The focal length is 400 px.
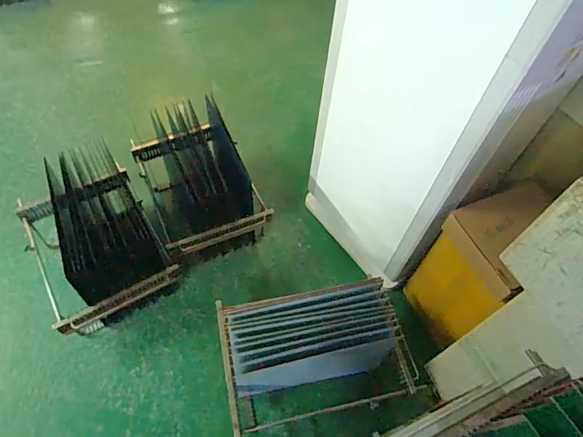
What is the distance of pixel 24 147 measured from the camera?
6.160 ft

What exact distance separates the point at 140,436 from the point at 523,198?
1.372m

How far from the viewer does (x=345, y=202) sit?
5.299 ft

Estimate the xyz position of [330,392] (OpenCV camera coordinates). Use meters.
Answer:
(0.129, 0.577, 1.336)

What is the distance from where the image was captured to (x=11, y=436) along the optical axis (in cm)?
130.3

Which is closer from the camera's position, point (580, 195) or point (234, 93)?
point (580, 195)

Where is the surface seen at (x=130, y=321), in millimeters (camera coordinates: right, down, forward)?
(-603, 387, 1502)

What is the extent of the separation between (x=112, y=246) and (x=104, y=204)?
0.170 meters

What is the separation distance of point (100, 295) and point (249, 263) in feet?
1.945

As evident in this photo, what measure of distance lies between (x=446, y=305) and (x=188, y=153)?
1.119 meters

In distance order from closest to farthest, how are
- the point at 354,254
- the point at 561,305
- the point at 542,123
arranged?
1. the point at 561,305
2. the point at 542,123
3. the point at 354,254

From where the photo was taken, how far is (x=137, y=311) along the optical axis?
151.2 centimetres

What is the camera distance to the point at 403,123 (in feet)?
3.773

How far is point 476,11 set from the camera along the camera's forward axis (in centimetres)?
82.3

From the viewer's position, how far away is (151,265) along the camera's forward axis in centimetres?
138.8

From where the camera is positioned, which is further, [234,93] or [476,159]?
[234,93]

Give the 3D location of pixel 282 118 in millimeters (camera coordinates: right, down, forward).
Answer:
(-52, -585, 2329)

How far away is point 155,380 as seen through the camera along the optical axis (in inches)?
56.07

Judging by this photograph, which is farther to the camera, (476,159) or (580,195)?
(476,159)

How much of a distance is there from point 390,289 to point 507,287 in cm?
52.9

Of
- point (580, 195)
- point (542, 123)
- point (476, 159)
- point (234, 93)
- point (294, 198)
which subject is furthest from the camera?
point (234, 93)

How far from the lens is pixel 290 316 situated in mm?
1275

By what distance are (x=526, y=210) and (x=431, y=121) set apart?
33.8cm
